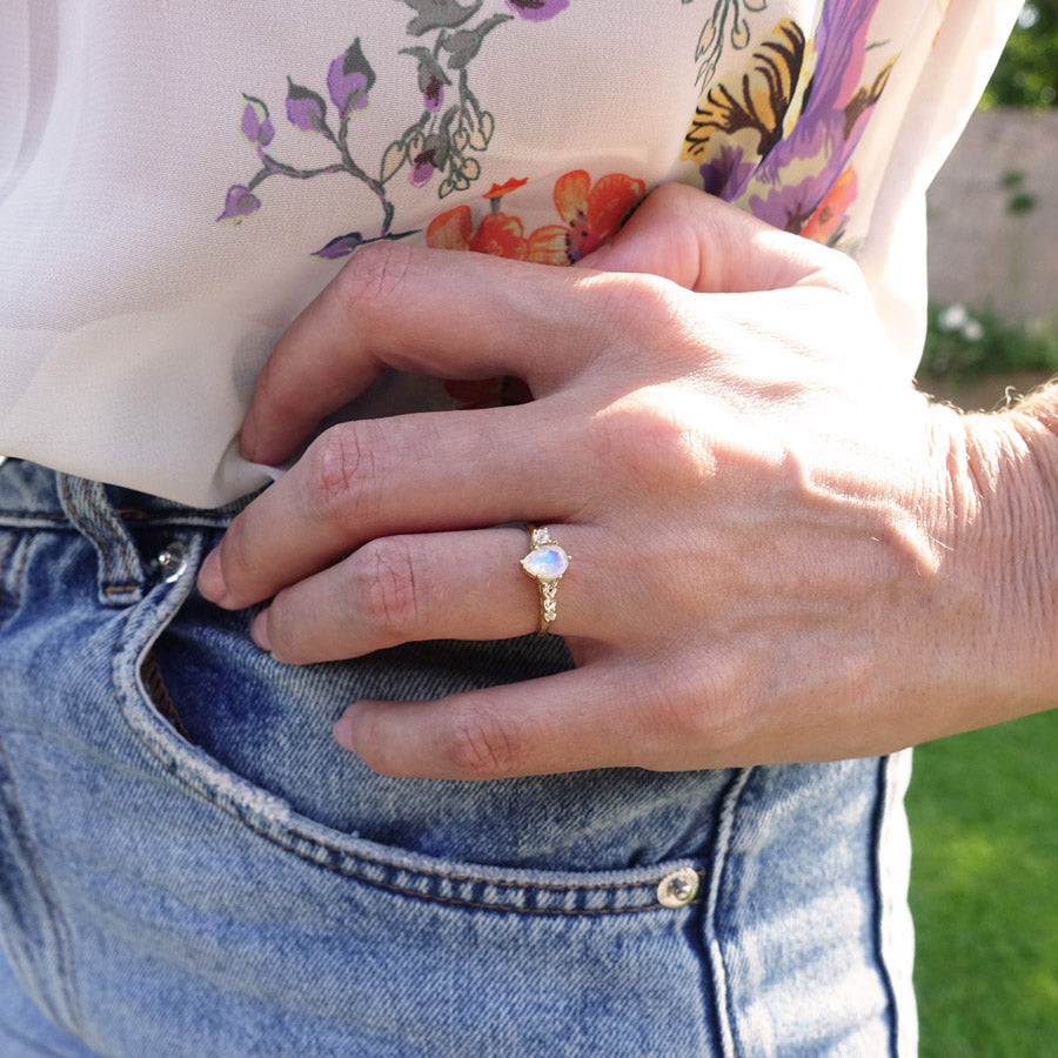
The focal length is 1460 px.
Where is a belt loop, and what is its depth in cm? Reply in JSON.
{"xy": [104, 540], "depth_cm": 27.8}
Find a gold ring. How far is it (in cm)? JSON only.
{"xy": [546, 573], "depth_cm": 24.4}
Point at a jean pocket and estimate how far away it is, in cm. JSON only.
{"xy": [296, 758], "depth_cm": 26.5}
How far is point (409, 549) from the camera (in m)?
0.245
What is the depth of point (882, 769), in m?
0.305
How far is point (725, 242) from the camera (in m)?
0.268
